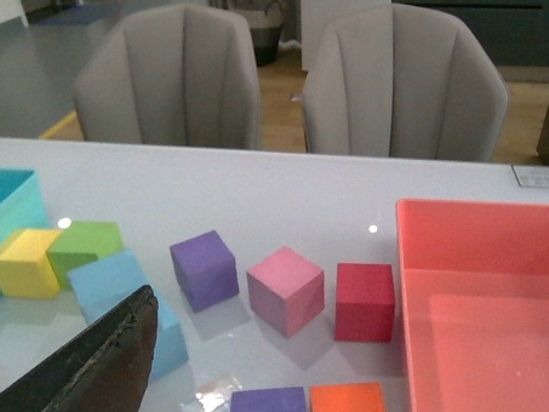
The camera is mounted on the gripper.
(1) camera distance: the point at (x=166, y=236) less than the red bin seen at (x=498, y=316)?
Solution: no
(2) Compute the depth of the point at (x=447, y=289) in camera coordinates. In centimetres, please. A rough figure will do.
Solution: approximately 57 centimeters
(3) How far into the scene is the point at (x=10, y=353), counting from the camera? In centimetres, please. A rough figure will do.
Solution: approximately 54 centimeters
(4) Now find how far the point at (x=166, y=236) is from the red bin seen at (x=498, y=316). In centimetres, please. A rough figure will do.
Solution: approximately 45 centimeters
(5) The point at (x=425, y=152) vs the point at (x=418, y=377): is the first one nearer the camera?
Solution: no
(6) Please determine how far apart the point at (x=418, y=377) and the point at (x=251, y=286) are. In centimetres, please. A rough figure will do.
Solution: approximately 20 centimeters
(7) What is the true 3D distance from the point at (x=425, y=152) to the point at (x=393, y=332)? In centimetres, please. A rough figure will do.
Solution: approximately 79 centimeters
